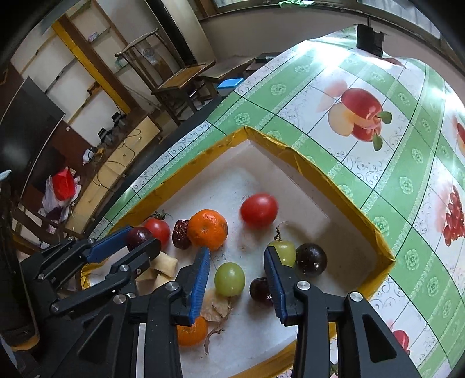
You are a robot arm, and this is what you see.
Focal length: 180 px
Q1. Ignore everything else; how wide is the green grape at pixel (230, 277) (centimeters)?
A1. I'd put it at 2.5 centimeters.

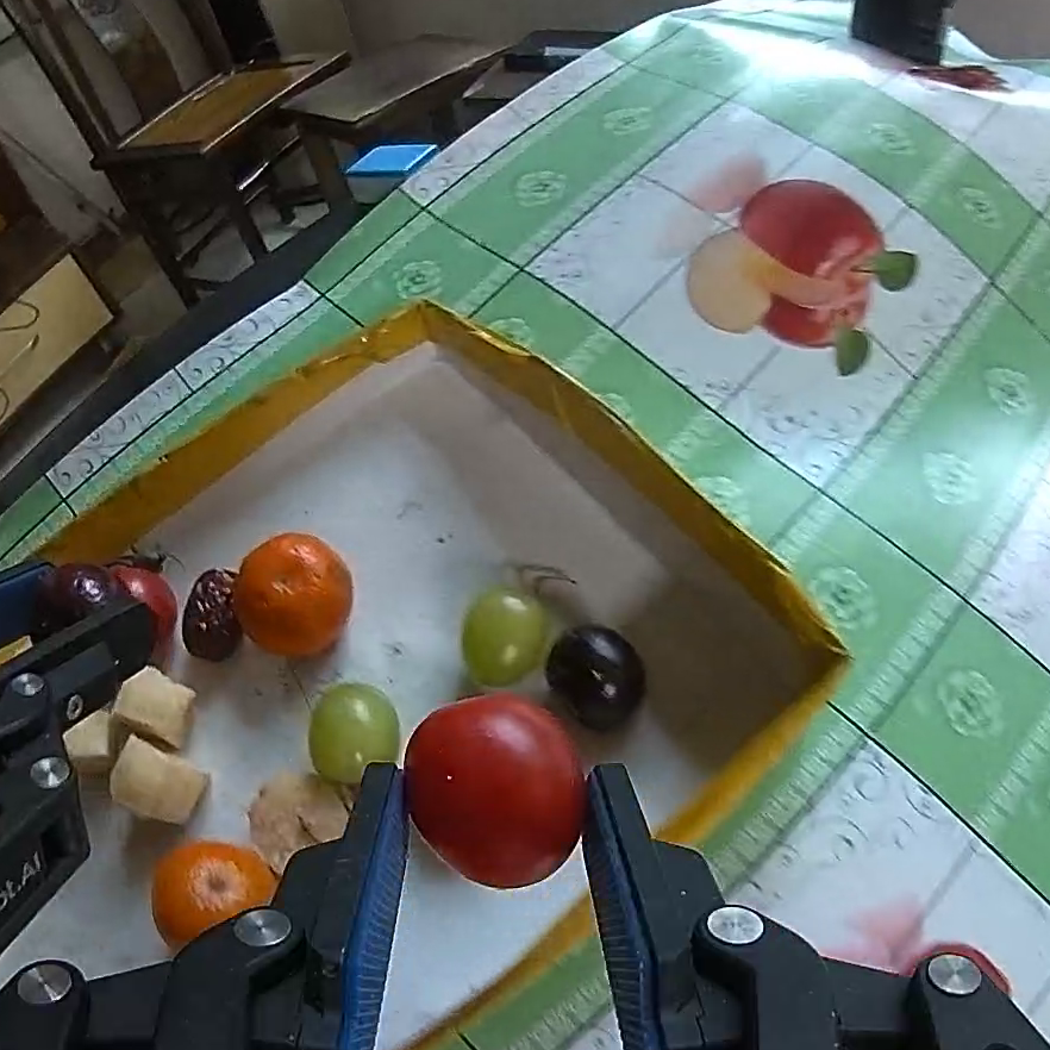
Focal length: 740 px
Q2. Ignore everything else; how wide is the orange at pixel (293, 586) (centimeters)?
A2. I'd put it at 3.5 centimeters.

